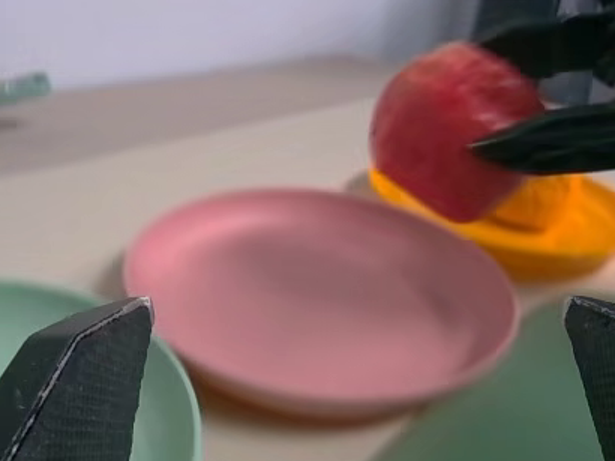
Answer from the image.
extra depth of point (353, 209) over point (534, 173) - 13.7 cm
